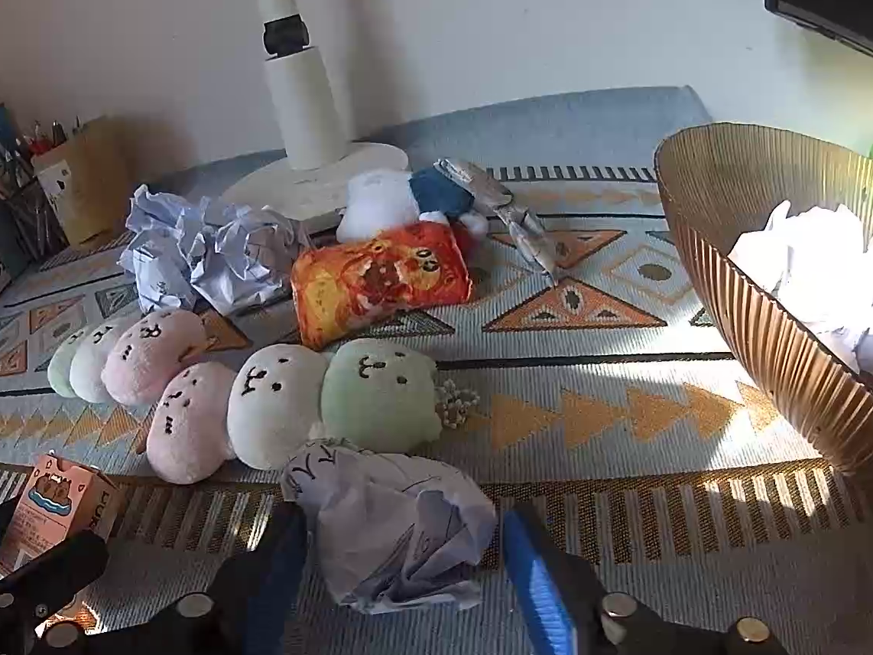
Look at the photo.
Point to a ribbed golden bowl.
(777, 340)
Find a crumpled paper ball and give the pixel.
(403, 539)
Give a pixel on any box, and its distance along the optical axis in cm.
(63, 509), 13.5 cm
